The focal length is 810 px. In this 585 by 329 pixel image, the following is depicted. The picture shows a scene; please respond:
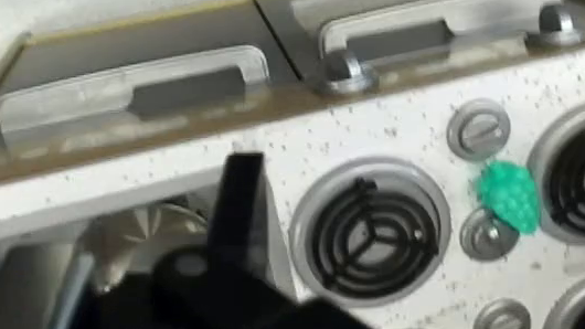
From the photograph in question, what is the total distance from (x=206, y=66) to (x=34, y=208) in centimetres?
23.3

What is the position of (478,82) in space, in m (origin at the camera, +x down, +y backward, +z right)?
(-0.066, -0.635, 0.149)

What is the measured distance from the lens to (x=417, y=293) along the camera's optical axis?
2.274ft

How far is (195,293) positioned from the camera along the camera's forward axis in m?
0.111

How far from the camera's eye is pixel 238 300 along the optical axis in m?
0.109

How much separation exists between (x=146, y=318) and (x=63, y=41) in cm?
98.7

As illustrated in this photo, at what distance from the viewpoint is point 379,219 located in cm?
65.5

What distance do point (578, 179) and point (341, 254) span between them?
8.09 inches

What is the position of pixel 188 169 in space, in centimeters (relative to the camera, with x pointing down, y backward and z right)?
(0.3, -62.0, -7.8)

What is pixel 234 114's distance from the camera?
2.225 feet

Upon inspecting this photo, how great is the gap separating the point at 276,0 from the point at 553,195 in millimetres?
495

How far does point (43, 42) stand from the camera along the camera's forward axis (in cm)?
107.5

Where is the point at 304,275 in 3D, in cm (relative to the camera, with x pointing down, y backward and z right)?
(8.9, -67.0, 1.0)

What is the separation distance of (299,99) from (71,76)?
0.901 ft

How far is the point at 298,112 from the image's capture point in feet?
2.098

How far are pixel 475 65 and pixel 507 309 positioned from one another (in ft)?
0.716

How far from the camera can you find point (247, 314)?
0.103 meters

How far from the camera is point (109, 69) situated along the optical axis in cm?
80.2
